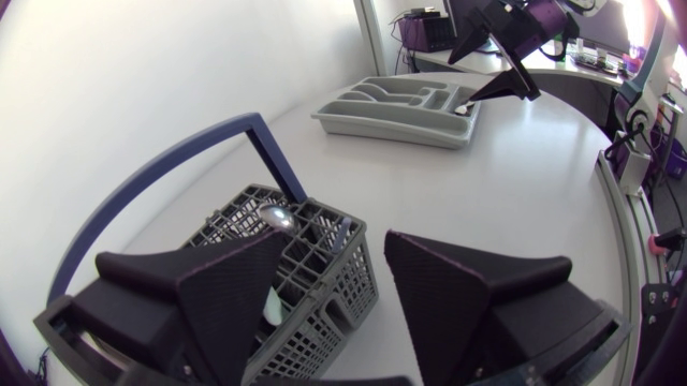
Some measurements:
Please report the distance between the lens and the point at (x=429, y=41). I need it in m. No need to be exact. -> 1.08 m.
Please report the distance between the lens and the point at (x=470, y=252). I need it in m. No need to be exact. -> 0.06 m.
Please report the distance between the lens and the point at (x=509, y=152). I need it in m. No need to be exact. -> 0.35 m.
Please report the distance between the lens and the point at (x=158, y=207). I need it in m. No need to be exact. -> 0.51 m.
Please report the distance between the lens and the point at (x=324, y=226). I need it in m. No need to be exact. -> 0.18 m.
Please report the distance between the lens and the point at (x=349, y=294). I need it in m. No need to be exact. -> 0.17 m.
